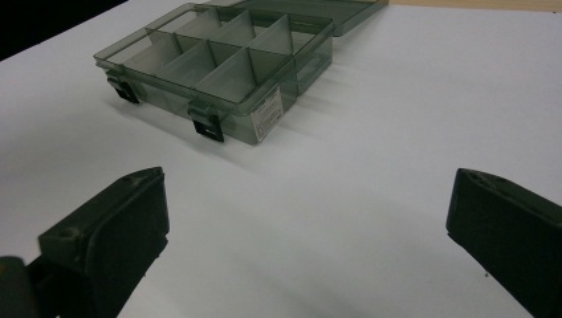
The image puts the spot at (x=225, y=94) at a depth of 9.3 in.
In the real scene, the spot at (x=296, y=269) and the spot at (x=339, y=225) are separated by 1.4 in, point to point.
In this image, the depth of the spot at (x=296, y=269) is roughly 6.0 in.
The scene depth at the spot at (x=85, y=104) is 11.9 in.
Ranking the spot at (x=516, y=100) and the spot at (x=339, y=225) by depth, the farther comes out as the spot at (x=516, y=100).
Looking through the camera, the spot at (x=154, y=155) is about 9.1 in away.
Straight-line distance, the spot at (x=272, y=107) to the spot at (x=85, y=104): 8.6 in.
